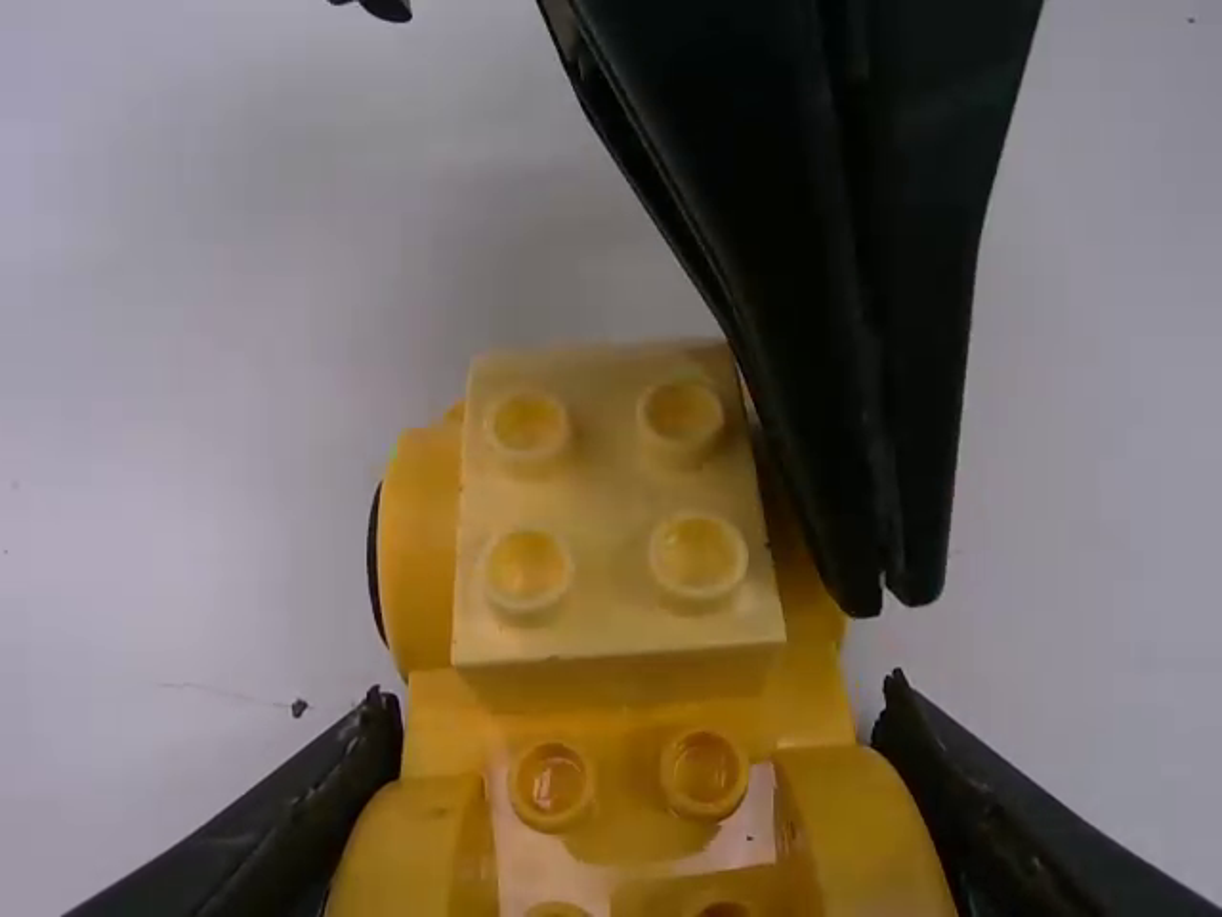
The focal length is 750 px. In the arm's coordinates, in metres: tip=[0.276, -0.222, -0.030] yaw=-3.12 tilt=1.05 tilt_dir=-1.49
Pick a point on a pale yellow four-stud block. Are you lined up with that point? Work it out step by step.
Pale yellow four-stud block: pixel (606, 480)
Spot straight below the gripper: (631, 736)
Offset right in the picture ≈ 0.000 m
Offset up in the picture ≈ 0.021 m
Picture right, in the arm's axes = (cos(yaw), sin(yaw)) = (cos(-3.12), sin(-3.12)) = (-1.000, -0.022)
Picture up, in the arm's axes = (-sin(yaw), cos(yaw)) = (0.022, -1.000)
Move = offset right × picture right + offset up × picture up = 0.000 × (-1.000, -0.022) + 0.021 × (0.022, -1.000) = (0.000, -0.021) m
Target = tip + move = (0.276, -0.222) + (0.000, -0.021) = (0.276, -0.243) m
Distance to move = √(0.000² + (-0.021)²) = 0.021 m
Lined up (within 0.02 m)? 0.021 ≥ 0.02, so no
